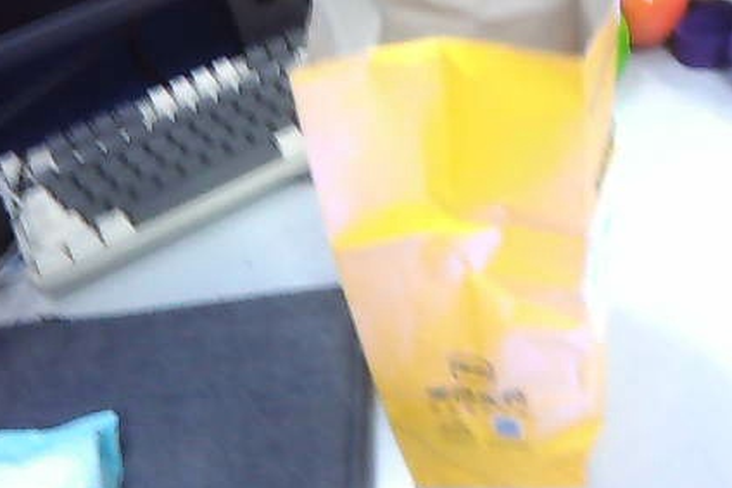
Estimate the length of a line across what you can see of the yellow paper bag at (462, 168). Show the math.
Physical size ≈ 9.7 cm
Endpoints: (311, 168), (603, 168)
Apparent size = 603 - 311 = 292 px
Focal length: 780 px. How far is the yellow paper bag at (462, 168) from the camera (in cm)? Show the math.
Depth = focal length × physical size / apparent size = 780 × 9.7 / 292 = 25.9 cm
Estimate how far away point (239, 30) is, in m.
0.682
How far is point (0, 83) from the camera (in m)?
0.611
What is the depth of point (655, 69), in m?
0.668
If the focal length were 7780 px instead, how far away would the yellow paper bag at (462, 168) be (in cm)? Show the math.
Depth = focal length × physical size / apparent size = 7780 × 9.7 / 292 = 258.4 cm
